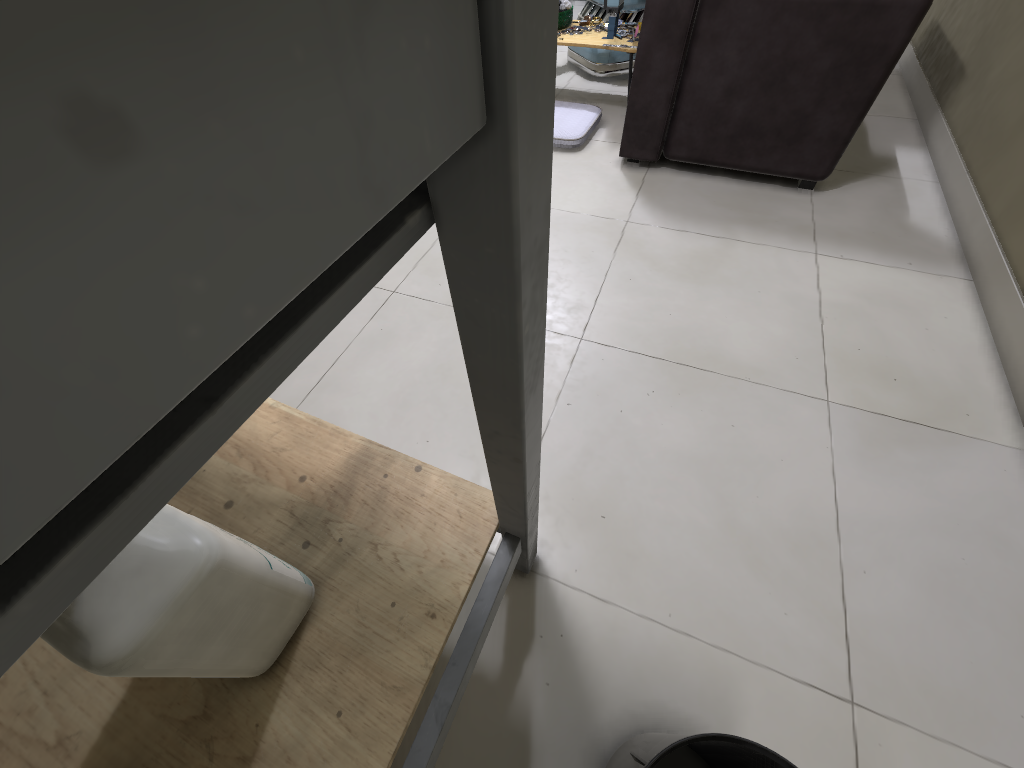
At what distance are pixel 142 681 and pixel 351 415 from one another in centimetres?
57.5

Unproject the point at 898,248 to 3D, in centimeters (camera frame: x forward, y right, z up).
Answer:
(126.6, 122.9, 43.1)

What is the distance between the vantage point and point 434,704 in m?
0.456

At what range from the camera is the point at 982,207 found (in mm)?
1226

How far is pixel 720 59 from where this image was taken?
4.258 feet

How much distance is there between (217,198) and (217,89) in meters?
0.016

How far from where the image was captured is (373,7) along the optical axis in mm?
85

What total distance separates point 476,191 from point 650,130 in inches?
67.24

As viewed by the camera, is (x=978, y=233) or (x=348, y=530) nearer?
(x=348, y=530)

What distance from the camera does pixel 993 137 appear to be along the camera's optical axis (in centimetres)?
128.7

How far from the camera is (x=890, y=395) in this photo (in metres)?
0.944

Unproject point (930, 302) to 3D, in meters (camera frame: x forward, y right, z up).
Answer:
(1.120, 1.177, 0.229)

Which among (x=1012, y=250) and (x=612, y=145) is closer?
(x=1012, y=250)

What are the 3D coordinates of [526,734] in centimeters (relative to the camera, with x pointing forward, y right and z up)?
(61.1, 2.2, -53.8)

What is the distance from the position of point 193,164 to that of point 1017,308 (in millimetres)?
1610

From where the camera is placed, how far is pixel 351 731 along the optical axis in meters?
0.433

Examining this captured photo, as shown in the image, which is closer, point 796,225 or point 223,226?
point 223,226

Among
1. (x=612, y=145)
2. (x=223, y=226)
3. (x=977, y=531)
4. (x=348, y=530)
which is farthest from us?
(x=612, y=145)

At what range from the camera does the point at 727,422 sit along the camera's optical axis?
0.919 m

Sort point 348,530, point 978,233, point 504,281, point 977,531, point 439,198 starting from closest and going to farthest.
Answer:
point 439,198 < point 504,281 < point 348,530 < point 977,531 < point 978,233

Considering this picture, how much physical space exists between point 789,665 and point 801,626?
6.9 centimetres

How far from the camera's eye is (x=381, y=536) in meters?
0.555

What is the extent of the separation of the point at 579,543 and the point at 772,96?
1.551 meters
